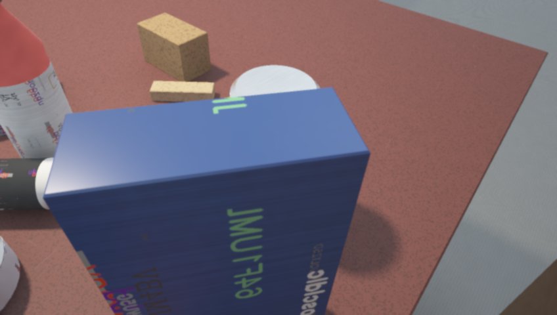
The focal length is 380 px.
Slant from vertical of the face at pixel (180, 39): 90°
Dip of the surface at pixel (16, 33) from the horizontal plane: 65°
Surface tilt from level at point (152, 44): 90°
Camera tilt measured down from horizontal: 44°
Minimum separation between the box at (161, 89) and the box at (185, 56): 1.7 centimetres
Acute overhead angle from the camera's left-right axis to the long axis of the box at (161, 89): 0°
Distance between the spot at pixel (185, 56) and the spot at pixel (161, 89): 5.1 centimetres
